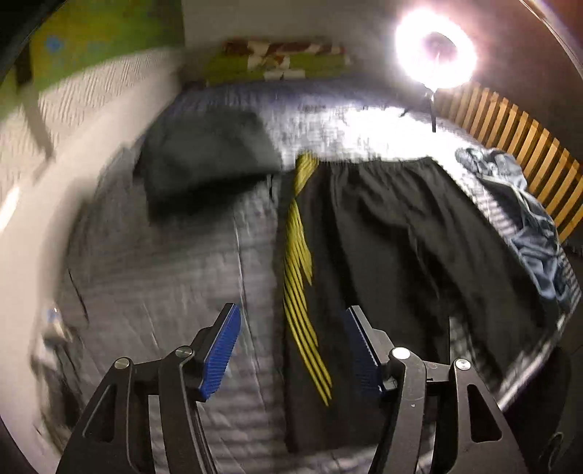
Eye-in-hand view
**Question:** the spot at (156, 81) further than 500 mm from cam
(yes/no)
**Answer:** yes

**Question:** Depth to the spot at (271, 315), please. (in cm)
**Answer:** 28.1 cm

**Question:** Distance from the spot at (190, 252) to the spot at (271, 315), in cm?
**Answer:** 17.4 cm

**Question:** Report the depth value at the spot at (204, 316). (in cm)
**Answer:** 27.8 cm

